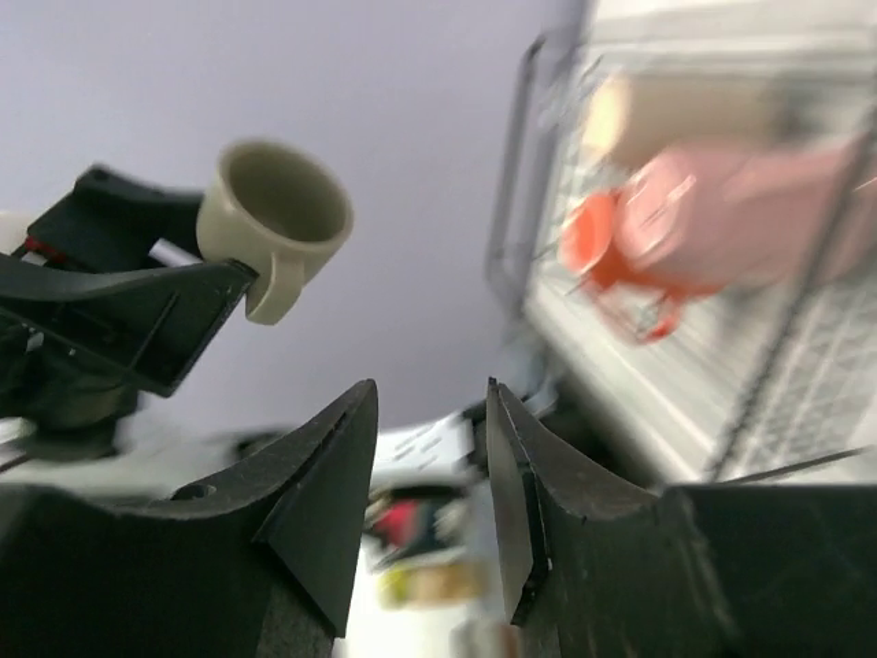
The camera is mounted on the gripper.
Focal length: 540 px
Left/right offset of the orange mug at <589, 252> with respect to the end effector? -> right 10.2cm
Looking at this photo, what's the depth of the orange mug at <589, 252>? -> 37.6cm
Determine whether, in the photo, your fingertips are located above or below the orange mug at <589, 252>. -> below
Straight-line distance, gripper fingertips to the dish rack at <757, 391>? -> 32.7cm
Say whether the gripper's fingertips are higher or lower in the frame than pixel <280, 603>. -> higher
